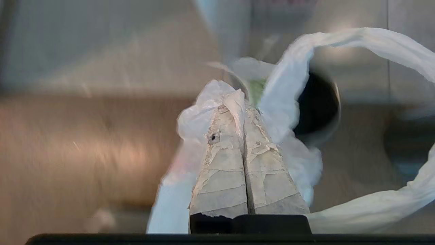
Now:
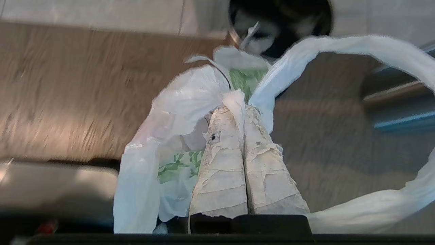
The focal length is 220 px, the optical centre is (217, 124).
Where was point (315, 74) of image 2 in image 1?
[340, 124]
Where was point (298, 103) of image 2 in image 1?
[326, 151]
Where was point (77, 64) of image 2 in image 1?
[146, 125]
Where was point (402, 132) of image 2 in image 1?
hidden
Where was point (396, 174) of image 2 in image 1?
[431, 217]
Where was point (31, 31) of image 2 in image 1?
[114, 102]
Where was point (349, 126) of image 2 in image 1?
[376, 170]
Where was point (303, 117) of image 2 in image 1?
[331, 163]
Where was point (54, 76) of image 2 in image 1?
[130, 135]
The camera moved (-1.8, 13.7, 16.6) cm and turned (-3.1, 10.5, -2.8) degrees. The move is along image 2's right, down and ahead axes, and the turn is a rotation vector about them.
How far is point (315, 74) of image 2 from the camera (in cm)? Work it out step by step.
In image 1: (340, 124)
Lens distortion: small
Corrected for the turn = (340, 124) rotated by (3.1, -10.5, 2.8) degrees = (292, 117)
Shift in y = 117 − 74 = 43 px
Pixels from centre = 117 − 124 = -7 px
Depth = (focal length × move down − pixels from centre × move ahead) ÷ shift = (220 × 13.7 − (-7) × 16.6) ÷ 43 = (3014 − (-116.2)) ÷ 43 = 3130.2 ÷ 43 = 72.8 cm
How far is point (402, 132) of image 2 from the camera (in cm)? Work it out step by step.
In image 1: hidden, so can't triangulate
Estimated depth ≈ 67.7 cm
